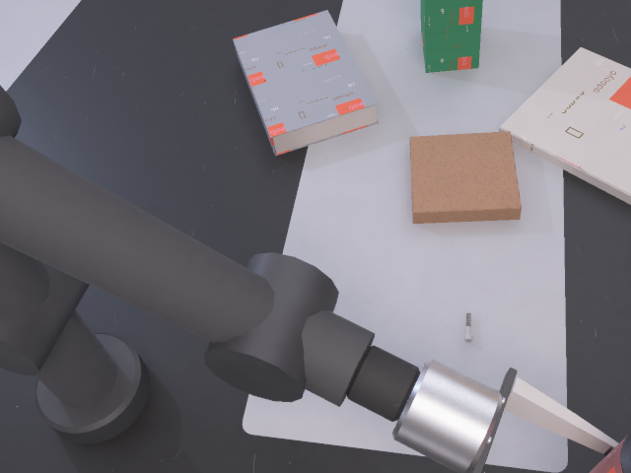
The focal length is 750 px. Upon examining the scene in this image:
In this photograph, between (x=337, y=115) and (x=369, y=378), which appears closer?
(x=369, y=378)

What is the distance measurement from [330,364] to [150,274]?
141mm

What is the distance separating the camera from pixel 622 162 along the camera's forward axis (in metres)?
0.781

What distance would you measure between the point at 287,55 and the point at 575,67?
1.120ft

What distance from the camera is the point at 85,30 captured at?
1056 mm

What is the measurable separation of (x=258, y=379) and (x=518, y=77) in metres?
0.538

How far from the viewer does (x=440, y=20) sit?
85.1 centimetres

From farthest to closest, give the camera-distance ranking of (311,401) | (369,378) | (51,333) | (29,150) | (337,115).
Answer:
1. (337,115)
2. (311,401)
3. (51,333)
4. (369,378)
5. (29,150)

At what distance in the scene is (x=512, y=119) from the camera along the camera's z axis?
0.836 meters

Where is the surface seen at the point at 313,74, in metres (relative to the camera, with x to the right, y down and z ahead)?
(-0.003, -0.194, 0.894)

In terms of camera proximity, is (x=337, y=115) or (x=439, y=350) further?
(x=337, y=115)

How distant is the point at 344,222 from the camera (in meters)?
0.799

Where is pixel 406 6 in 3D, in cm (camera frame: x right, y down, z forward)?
(12.1, -30.6, 99.4)

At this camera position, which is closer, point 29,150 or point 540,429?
point 29,150

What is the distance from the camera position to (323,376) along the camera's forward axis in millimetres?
524

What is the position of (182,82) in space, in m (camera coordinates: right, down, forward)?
(-0.171, -0.199, 0.964)

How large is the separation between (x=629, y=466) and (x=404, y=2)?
70.9cm

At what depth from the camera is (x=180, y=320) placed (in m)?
0.500

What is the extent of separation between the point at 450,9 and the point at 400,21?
148 mm

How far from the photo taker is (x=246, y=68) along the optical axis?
0.915 m

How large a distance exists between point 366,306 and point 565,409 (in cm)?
24.1

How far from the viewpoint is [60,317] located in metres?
0.568

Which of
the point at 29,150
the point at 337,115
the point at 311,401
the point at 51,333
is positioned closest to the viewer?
the point at 29,150
